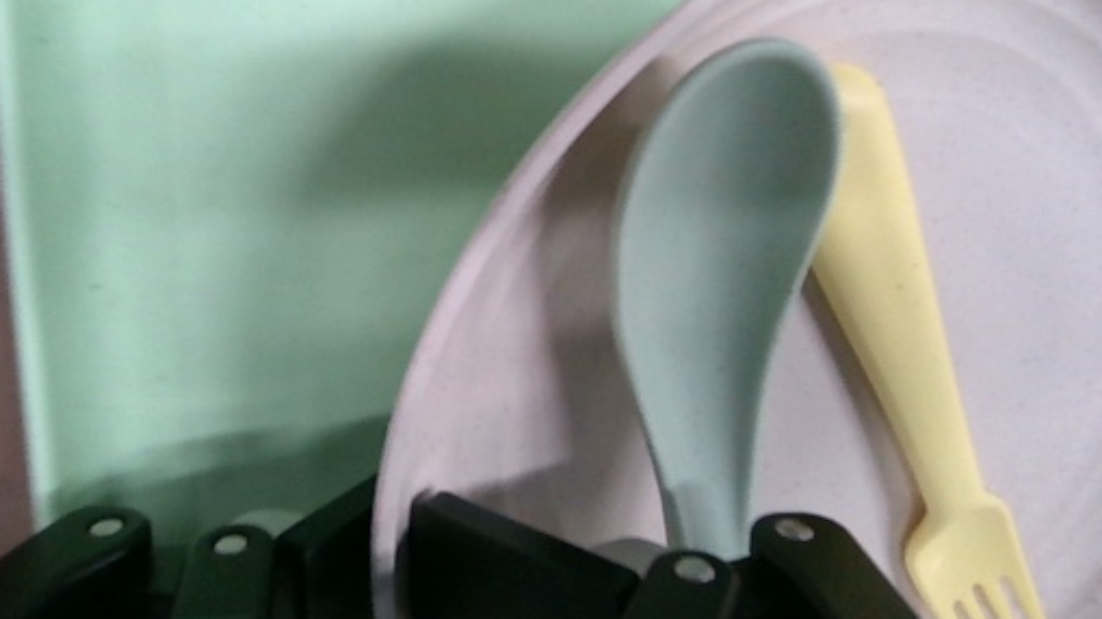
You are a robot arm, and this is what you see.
Report the longest visible dimension of the spoon. I need it in cm.
=> 7
depth of the spoon
I need it in cm.
=> 13
The spoon at (735,165) is how far from the fork at (964,557) (cm)?
=> 11
